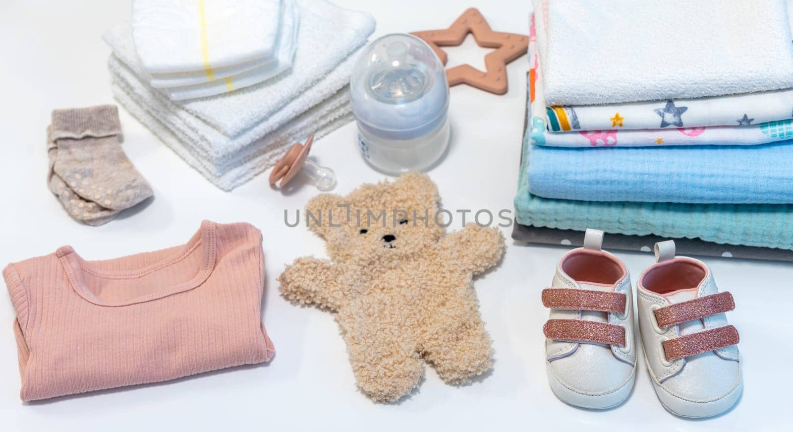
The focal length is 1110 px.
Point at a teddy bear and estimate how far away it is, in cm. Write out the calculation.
Position in the image: (397, 284)
Edges: (348, 195), (453, 383)
Size in pixels = √((453 − 348)² + (383 − 195)²) = 215 px
Actual size ≈ 14.1 cm
Depth = focal length × actual size ÷ size in pixels = 1110 × 14.1 ÷ 215 = 72.8 cm
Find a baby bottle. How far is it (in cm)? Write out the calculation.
Position in the image: (400, 105)
Edges: (394, 33), (407, 170)
Size in pixels = √((407 − 394)² + (170 − 33)²) = 138 px
Actual size ≈ 9.5 cm
Depth = focal length × actual size ÷ size in pixels = 1110 × 9.5 ÷ 138 = 76.4 cm
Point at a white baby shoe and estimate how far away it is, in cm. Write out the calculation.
Position in the image: (590, 328)
Edges: (589, 229), (592, 407)
Size in pixels = √((592 − 589)² + (407 − 229)²) = 178 px
Actual size ≈ 10.8 cm
Depth = focal length × actual size ÷ size in pixels = 1110 × 10.8 ÷ 178 = 67.3 cm
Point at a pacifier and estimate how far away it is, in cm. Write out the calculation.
Position in the image: (302, 166)
Edges: (278, 162), (335, 176)
Size in pixels = √((335 − 278)² + (176 − 162)²) = 59 px
Actual size ≈ 4.2 cm
Depth = focal length × actual size ÷ size in pixels = 1110 × 4.2 ÷ 59 = 79.0 cm
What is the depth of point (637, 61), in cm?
69.6
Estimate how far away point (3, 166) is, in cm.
83.5
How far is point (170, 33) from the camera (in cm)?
78.7
